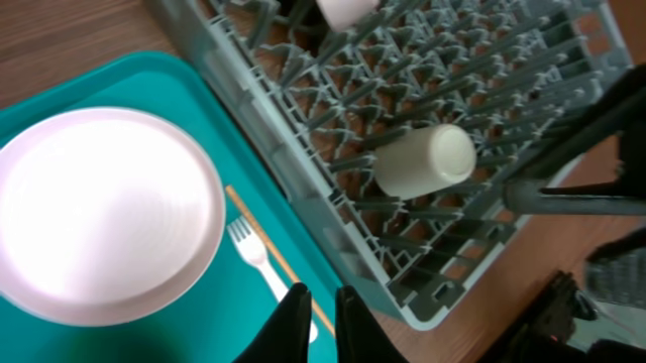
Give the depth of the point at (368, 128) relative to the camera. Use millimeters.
I'd say 388 millimeters.
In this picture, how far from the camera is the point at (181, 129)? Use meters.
Its depth is about 0.323 meters.
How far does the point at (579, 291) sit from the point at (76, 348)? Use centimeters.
Roughly 65.9 centimeters.
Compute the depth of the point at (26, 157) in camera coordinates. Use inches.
It's about 10.5 inches away.
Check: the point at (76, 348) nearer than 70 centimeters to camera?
Yes.
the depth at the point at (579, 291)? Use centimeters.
Its depth is about 51.0 centimeters.
